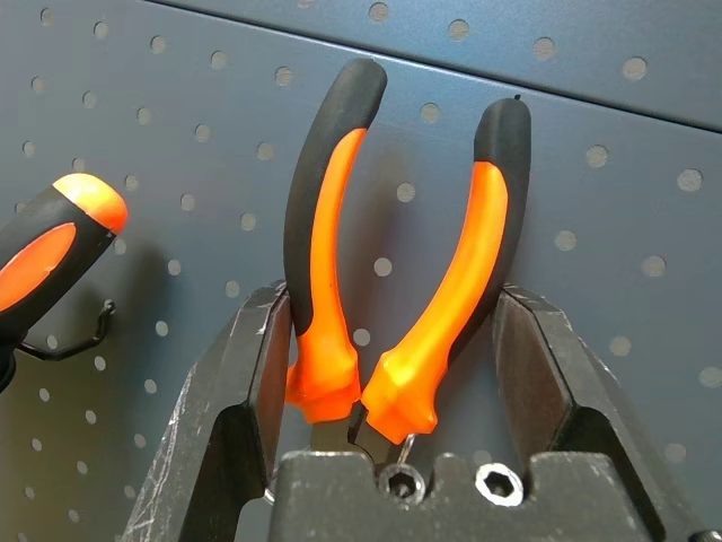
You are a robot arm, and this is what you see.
> How far back from the lens is the point at (431, 158)? Measure in millimeters.
145
> How far back from the lens is the point at (685, 194)? Measure in millimeters.
127
> How far back from the lens is the point at (264, 444)? Measure in millimeters.
93
> How far back from the lens is the point at (27, 325)? Measure in millimeters.
135
> How far back from the lens is the point at (85, 90)? Measure in millimeters.
176
> How far back from the lens is the point at (300, 77)? Measure in millimeters.
153
